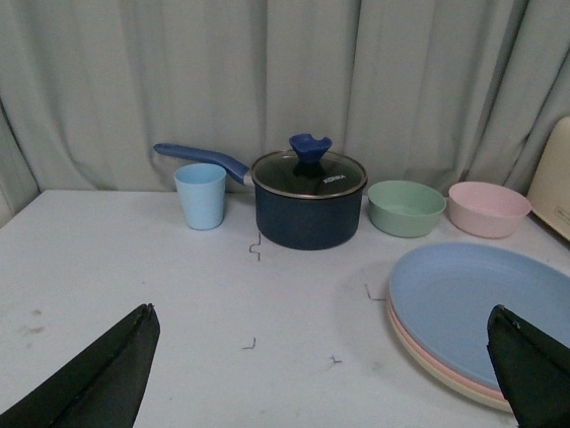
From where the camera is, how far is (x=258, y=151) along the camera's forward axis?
66.2cm

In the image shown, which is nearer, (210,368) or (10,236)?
(210,368)

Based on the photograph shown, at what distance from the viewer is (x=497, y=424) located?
35.0cm

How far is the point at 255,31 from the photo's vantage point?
22.16 inches

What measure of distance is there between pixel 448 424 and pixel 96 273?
1.442ft

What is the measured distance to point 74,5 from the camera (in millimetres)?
533

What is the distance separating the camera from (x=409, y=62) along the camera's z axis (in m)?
0.578

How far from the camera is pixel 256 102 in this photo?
618mm

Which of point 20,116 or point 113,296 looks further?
point 20,116

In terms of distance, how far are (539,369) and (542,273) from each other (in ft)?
1.576

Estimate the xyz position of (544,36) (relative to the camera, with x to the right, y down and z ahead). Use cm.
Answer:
(35.7, -24.5, 56.5)

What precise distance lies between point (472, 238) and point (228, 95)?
42.8cm

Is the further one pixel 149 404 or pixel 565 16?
pixel 565 16

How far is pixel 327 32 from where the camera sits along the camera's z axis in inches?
21.88

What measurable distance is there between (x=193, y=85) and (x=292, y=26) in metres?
0.166

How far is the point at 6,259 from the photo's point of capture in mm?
543

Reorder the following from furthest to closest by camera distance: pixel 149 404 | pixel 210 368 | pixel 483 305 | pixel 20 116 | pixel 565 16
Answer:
pixel 20 116
pixel 565 16
pixel 483 305
pixel 210 368
pixel 149 404

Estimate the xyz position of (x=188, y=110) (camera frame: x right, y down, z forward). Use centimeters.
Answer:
(-14.8, -15.9, 62.0)

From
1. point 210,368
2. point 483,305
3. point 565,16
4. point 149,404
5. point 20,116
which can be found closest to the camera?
point 149,404

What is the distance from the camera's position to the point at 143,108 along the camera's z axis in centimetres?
62.0

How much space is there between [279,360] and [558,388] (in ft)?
1.155

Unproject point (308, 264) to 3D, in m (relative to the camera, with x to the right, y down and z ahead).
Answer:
(0.032, 0.068, 0.548)

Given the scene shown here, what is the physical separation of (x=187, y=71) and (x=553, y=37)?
1.685 feet
